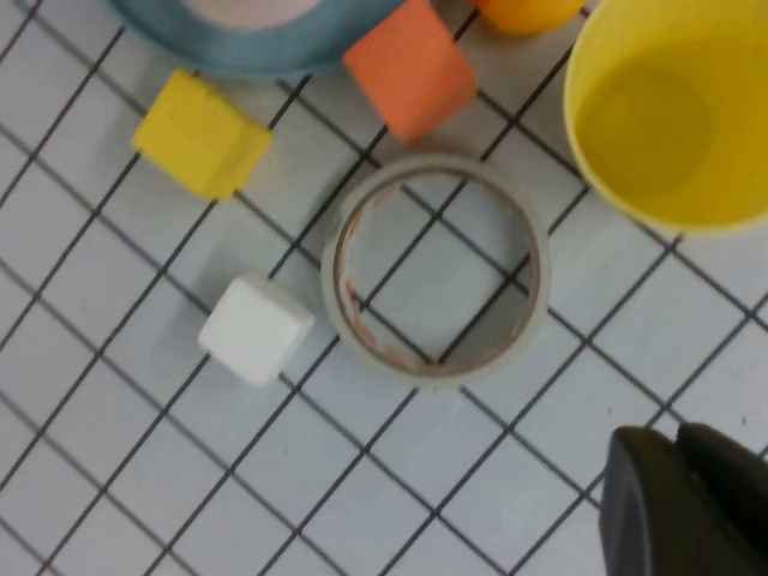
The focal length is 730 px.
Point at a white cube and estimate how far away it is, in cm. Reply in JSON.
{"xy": [253, 329], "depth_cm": 29.9}
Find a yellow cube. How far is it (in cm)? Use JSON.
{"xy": [203, 133], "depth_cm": 29.1}
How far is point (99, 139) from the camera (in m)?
0.33
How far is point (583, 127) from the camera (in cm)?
30.2
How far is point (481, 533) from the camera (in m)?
0.31
